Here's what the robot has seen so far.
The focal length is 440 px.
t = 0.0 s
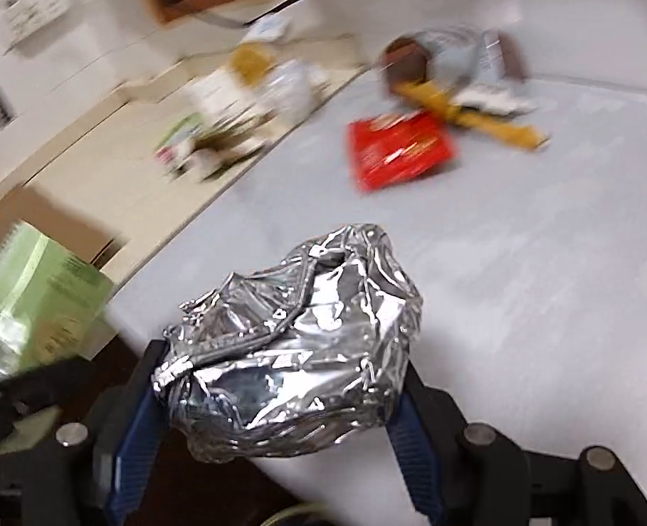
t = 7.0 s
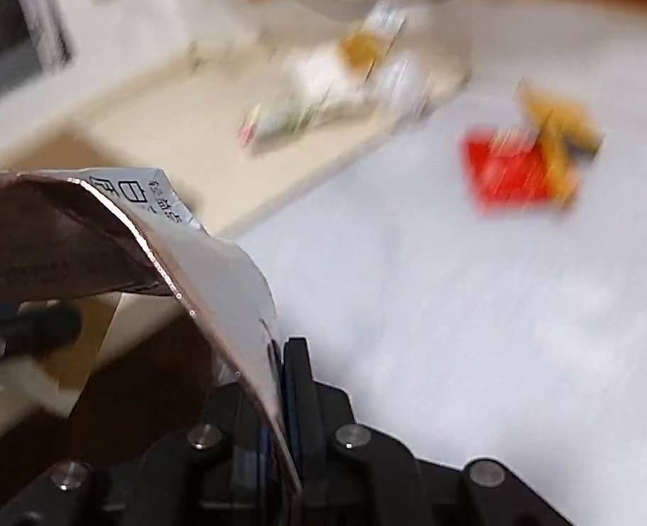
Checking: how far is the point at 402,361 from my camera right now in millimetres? roughly 218 mm
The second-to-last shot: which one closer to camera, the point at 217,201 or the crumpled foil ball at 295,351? the crumpled foil ball at 295,351
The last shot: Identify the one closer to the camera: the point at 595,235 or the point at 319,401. the point at 319,401
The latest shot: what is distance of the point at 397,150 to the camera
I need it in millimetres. roughly 377 mm
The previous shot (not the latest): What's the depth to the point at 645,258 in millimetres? roughly 199 mm
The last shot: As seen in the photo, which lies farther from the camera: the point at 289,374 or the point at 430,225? the point at 430,225
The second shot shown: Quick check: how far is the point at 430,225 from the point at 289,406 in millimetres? roughly 221 mm
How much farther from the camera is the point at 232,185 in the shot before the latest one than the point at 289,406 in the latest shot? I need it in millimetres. 299 mm
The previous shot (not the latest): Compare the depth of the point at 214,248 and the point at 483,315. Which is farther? the point at 214,248
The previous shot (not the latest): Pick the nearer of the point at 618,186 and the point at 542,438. the point at 542,438
